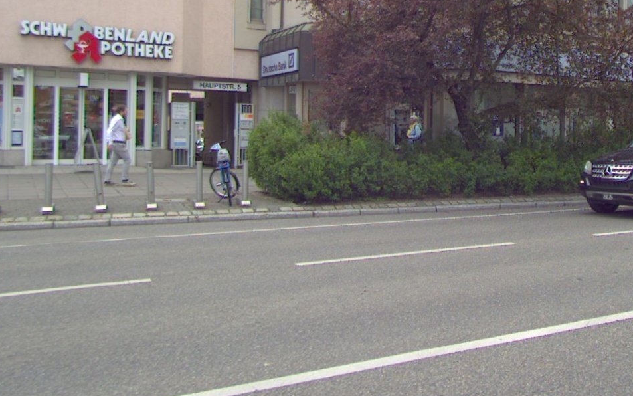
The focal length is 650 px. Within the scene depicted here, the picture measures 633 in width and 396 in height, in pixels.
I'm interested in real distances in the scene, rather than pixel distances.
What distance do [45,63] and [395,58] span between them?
10746 mm

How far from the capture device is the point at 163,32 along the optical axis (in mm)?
19502

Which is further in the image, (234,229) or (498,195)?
(498,195)

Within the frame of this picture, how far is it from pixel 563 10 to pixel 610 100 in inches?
97.5

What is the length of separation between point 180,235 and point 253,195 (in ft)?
13.3

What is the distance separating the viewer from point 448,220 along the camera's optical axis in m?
10.0

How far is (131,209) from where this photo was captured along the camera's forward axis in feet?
37.4

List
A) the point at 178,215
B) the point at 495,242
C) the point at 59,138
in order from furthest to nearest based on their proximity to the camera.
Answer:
the point at 59,138 > the point at 178,215 > the point at 495,242

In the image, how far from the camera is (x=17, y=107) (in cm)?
1896

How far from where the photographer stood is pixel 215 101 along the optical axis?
88.0 feet

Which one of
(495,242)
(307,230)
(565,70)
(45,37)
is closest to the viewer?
(495,242)

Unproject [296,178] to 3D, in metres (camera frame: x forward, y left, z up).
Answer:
(12.40, 0.36, 0.37)

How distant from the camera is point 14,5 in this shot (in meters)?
18.0

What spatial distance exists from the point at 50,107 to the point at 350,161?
551 inches

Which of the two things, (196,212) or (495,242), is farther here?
(196,212)

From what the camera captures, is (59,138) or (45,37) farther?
(59,138)

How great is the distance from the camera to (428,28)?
12295 millimetres

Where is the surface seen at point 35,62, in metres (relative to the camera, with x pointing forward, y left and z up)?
(18.92, 7.77, 3.66)

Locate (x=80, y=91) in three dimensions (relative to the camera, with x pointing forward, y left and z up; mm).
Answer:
(19612, 6780, 3002)

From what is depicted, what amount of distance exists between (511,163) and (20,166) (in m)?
12.1

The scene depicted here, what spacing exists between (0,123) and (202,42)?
6078 millimetres

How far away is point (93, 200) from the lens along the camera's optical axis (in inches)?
454

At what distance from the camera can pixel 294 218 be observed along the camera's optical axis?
10605mm
